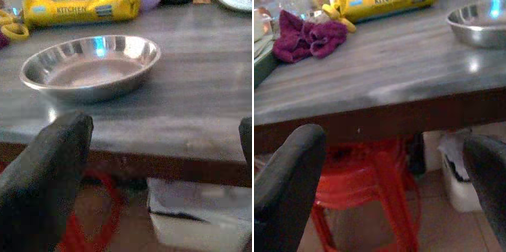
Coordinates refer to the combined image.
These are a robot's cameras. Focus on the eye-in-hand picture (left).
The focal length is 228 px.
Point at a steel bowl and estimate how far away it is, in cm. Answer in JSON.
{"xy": [91, 65], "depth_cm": 29.5}
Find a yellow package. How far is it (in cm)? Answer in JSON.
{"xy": [77, 6], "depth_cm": 47.2}
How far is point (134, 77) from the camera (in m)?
0.215
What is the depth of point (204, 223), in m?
0.592
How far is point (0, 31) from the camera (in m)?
0.438
